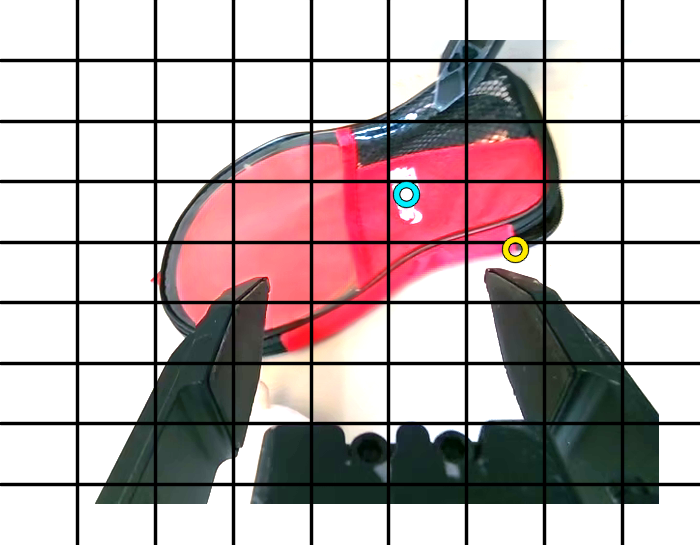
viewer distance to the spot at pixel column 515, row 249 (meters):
0.21
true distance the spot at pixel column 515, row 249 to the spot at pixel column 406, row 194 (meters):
0.07
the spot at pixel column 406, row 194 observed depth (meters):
0.23
